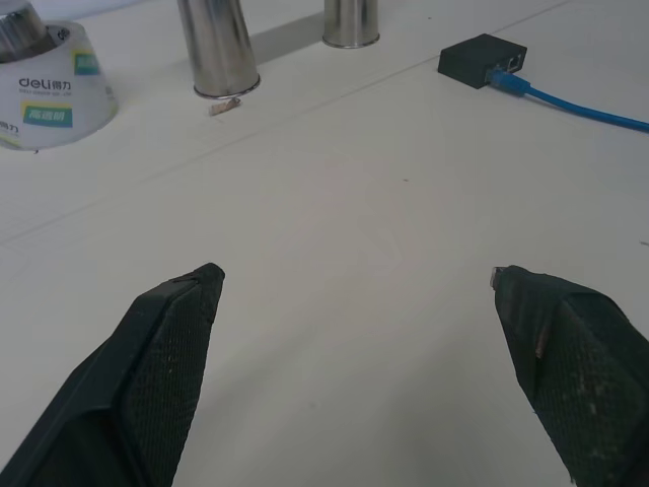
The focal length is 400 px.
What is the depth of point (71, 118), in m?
0.300
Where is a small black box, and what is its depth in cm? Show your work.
Location: (467, 61)
Edge pixels: (445, 48), (513, 71)
Size in pixels = √((513 - 445)² + (71 - 48)²) = 72 px
Physical size ≈ 5.9 cm
Distance from the camera = focal length · physical size / size in pixels = 400 · 5.9 / 72 = 32.8 cm
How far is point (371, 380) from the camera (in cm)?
14.6
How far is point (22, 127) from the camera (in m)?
0.295
